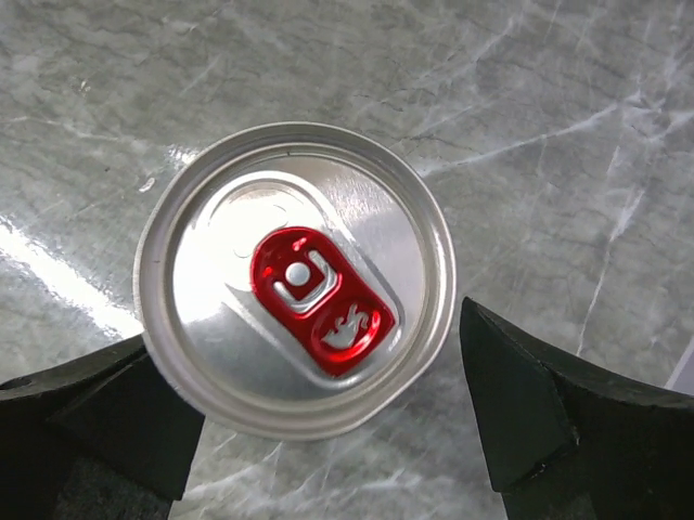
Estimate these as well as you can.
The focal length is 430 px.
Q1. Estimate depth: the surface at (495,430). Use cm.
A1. About 11.0cm from the camera.

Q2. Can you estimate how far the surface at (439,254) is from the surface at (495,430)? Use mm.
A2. Around 65mm.

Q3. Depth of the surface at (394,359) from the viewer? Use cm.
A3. Its depth is about 6.7cm.

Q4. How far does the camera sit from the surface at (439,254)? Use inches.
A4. About 2.7in from the camera.

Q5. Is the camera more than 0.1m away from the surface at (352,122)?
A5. yes

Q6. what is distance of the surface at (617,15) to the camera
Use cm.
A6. I'd estimate 22.4cm.

